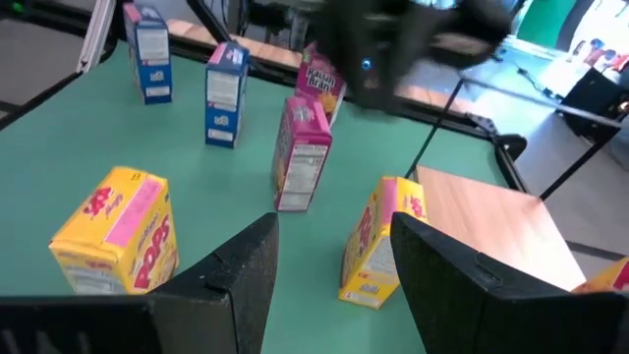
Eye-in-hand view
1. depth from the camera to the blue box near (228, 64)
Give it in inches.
about 15.2 in
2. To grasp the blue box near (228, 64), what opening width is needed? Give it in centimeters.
about 4.7 cm
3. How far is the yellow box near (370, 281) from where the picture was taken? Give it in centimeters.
about 29.9 cm
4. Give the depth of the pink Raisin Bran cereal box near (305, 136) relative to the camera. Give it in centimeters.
about 32.1 cm
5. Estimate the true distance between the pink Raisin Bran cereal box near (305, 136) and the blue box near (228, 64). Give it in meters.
about 0.150 m
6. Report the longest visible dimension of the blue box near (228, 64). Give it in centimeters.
about 13.8 cm
